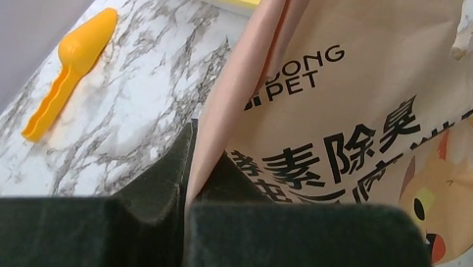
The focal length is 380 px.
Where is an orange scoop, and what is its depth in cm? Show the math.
Location: (80, 47)
Endpoints: (26, 138), (102, 11)
Span in the image = √((102 - 26)² + (138 - 11)²) = 148 px
Real span ≈ 21.8 cm
Distance = focal length · real span / span in the image = 380 · 21.8 / 148 = 56.0 cm
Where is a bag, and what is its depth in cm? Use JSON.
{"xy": [376, 110], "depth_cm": 15.2}
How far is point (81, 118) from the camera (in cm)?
53.1
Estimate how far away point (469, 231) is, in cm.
22.9
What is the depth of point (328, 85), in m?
0.143
